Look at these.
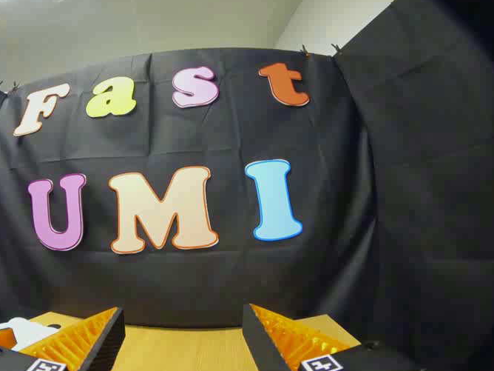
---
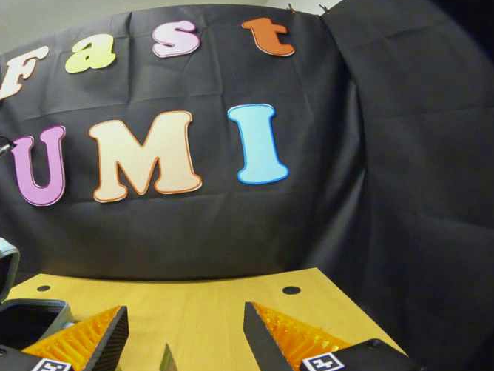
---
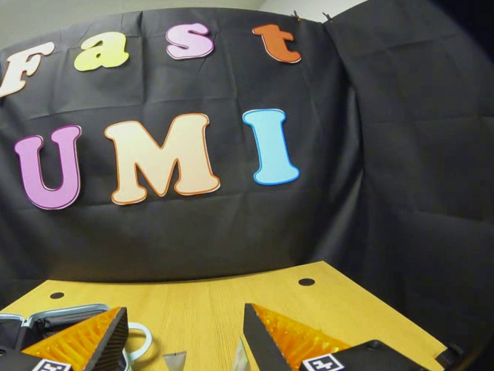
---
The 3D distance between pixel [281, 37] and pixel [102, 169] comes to 112.8 cm.
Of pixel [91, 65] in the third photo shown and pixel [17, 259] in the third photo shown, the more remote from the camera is pixel [91, 65] in the third photo shown.
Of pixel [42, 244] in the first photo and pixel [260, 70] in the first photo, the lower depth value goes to pixel [42, 244] in the first photo.
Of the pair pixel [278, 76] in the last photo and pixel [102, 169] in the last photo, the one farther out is pixel [278, 76] in the last photo.
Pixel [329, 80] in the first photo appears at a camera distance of 113.4 cm.
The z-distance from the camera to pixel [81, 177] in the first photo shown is 73.6 cm.
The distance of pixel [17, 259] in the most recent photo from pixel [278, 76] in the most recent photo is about 143.4 cm.
